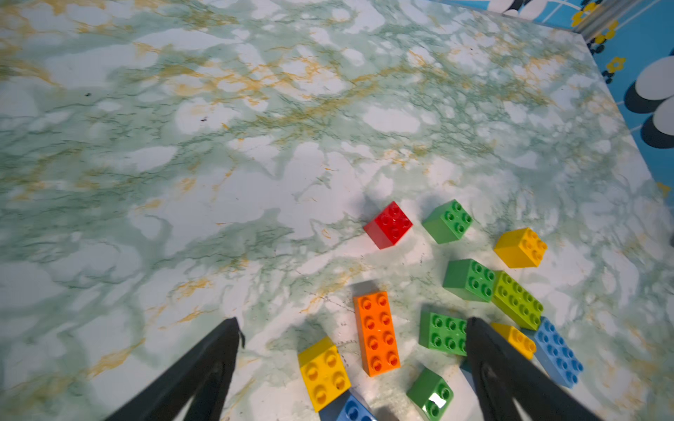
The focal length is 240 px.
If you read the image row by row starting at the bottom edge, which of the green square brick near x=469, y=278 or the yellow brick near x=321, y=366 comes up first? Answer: the yellow brick
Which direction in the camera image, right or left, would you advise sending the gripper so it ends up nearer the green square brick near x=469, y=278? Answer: right
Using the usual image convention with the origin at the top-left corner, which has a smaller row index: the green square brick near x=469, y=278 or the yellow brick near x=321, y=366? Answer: the green square brick
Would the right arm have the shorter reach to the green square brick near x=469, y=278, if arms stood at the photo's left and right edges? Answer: yes
